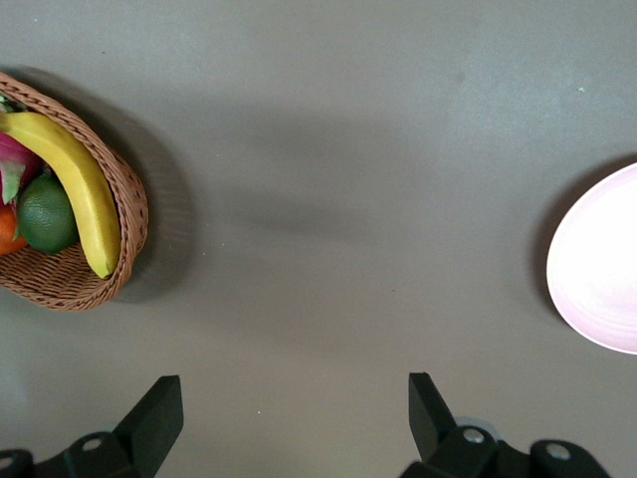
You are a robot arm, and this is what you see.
Before grasping the banana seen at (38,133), what lateral and vertical alignment move is needed?
=> 27.3 cm left and 14.1 cm up.
What's the distance from my viewpoint to the banana?
=> 38.6 cm from the camera.
